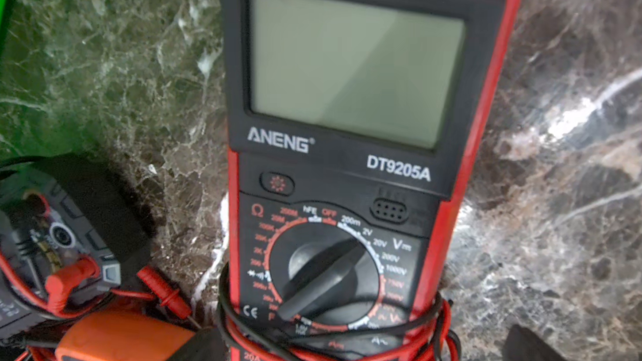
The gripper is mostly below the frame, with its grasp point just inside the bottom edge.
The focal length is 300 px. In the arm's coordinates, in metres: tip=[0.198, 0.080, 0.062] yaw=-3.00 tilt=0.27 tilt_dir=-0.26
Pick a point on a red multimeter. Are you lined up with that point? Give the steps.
Red multimeter: at (370, 13)
Where the gripper would land: (375, 305)
Error right in the image ≈ -0.002 m
Error up in the image ≈ 0.090 m
Image right, in the arm's axes = (cos(yaw), sin(yaw)) = (cos(-3.00), sin(-3.00)) = (-0.990, -0.141)
Image up, in the arm's axes = (-sin(yaw), cos(yaw)) = (0.141, -0.990)
Move = error right · image right + error up · image up = -0.002 · (-0.990, -0.141) + 0.090 · (0.141, -0.990) = (0.015, -0.089) m
Target = tip + move = (0.198, 0.080) + (0.015, -0.089) = (0.213, -0.009) m
Distance to move = √(0.015² + (-0.089)²) = 0.090 m
Lined up (within 0.02 m)? 0.090 ≥ 0.02, so no
